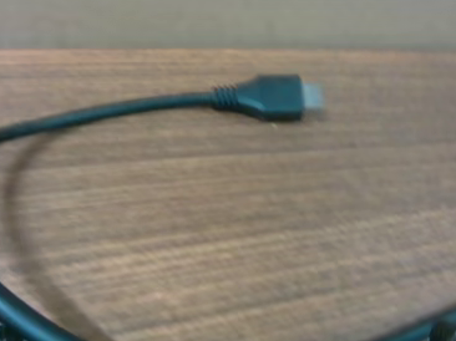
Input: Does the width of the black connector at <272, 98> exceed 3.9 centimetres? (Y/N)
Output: N
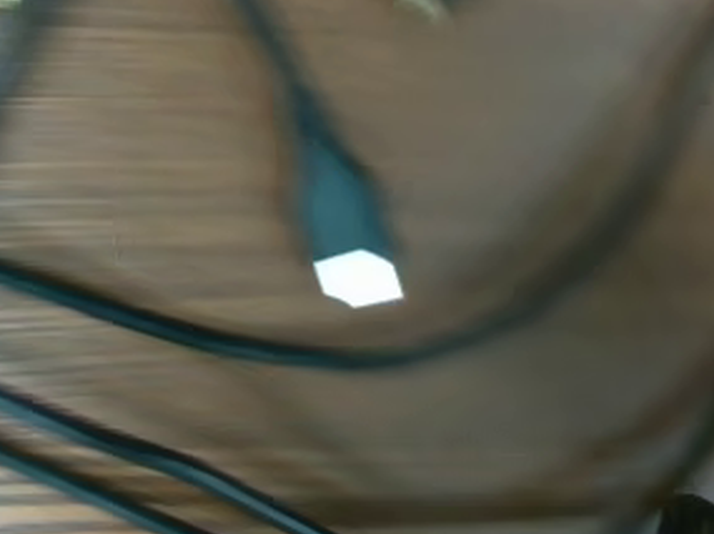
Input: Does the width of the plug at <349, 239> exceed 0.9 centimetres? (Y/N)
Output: Y
